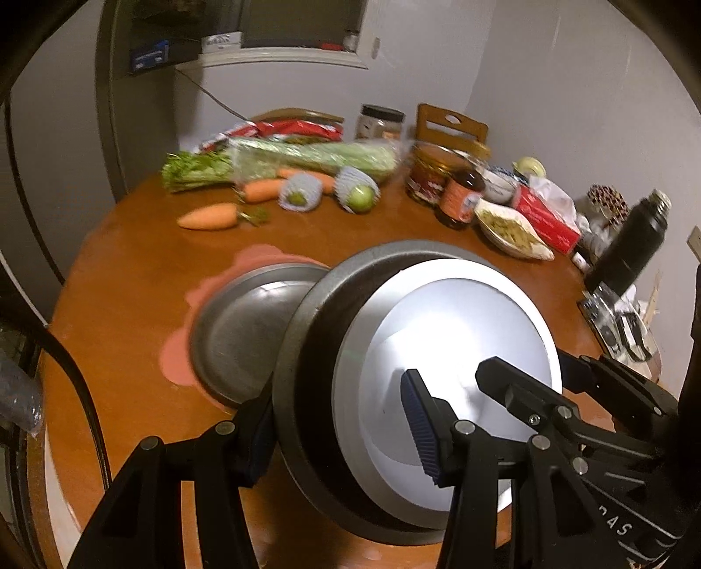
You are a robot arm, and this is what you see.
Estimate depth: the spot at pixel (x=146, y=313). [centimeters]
~21.7 centimeters
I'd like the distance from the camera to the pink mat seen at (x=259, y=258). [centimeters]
~24.1 centimeters
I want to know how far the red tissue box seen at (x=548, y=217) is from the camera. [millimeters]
~442 millimeters
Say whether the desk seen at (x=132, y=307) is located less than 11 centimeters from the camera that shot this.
no
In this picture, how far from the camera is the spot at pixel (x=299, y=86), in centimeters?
~95.1 centimeters
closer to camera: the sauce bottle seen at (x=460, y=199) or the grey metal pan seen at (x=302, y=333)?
the grey metal pan
